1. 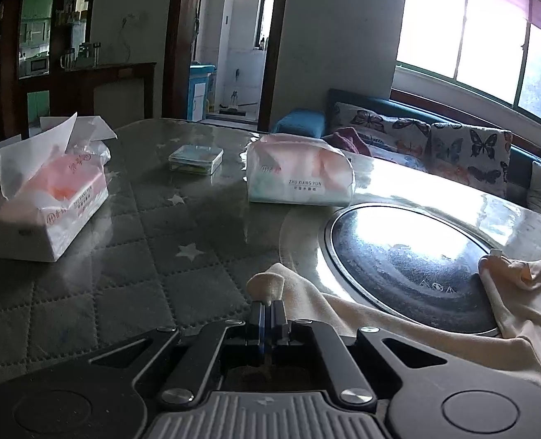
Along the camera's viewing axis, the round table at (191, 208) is 324 millimetres out.
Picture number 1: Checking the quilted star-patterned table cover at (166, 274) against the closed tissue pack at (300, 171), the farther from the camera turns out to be the closed tissue pack.
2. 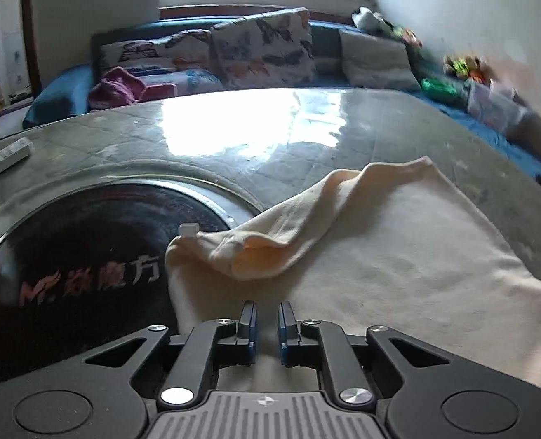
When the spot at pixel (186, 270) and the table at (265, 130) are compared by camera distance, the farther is the table at (265, 130).
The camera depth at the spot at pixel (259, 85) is 1598 millimetres.
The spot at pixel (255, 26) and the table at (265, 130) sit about 1506 millimetres from each other.
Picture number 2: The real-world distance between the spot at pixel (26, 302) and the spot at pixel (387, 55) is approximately 2296 millimetres.
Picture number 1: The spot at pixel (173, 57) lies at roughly 1937 millimetres from the camera.
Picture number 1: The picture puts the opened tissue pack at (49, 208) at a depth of 195 millimetres.
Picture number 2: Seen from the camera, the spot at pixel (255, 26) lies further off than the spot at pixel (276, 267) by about 1305 millimetres.
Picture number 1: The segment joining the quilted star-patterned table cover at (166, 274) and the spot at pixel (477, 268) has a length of 332 millimetres.
